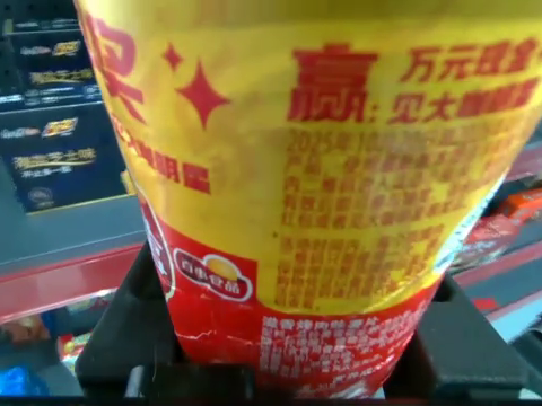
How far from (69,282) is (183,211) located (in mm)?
296

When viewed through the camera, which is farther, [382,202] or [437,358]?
[437,358]

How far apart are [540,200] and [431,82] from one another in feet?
3.652

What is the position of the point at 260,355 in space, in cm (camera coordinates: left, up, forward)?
(0.2, -2.8, 6.8)

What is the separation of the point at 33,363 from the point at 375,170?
721mm

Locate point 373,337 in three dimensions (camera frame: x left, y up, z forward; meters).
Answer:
(-0.018, -0.024, 0.066)

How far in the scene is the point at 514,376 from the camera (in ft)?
0.233

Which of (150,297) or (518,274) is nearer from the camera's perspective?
(150,297)

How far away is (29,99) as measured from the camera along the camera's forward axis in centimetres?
25.9

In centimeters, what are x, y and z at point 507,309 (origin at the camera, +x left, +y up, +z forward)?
(-75.9, -34.4, 123.0)

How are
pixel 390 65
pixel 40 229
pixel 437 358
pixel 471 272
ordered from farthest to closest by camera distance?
pixel 471 272
pixel 40 229
pixel 437 358
pixel 390 65

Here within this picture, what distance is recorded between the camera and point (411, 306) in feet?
0.211

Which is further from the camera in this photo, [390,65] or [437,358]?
[437,358]

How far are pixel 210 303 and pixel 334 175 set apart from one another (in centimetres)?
3.2

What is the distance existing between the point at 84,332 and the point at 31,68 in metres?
0.419

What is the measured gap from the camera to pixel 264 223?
5.0 cm

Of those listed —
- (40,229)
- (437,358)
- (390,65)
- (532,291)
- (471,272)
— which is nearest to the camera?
(390,65)

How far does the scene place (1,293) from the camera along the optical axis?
0.275 meters

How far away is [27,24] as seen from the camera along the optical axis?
34.1 cm

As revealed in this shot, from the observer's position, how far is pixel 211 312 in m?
0.064

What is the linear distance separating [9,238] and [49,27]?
205 millimetres

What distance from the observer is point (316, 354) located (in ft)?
0.218

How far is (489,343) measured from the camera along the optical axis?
7.7 cm
